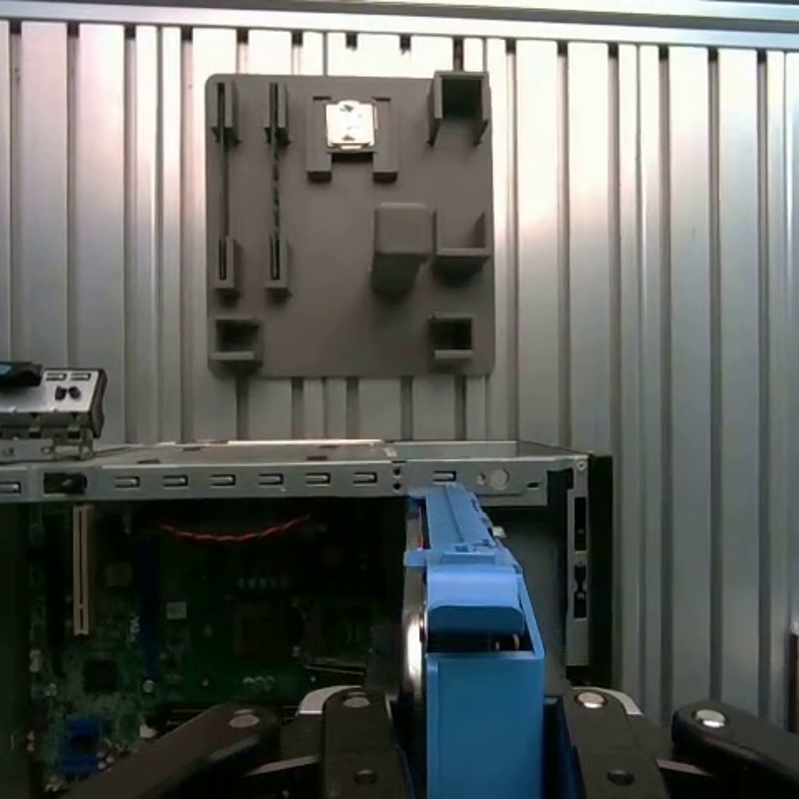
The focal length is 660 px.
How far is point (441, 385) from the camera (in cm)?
48.9
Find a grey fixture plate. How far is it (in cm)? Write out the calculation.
Pixel: (350, 225)
Endpoints: (348, 76), (352, 374)
Size in the image = √((352 − 348)² + (374 − 76)²) = 298 px
True size ≈ 21.5 cm
Distance from the camera = focal length × true size / size in the image = 660 × 21.5 / 298 = 47.6 cm
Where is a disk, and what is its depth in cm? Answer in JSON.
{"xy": [466, 633], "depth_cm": 11.5}
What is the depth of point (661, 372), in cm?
50.3
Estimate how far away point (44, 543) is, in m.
0.447
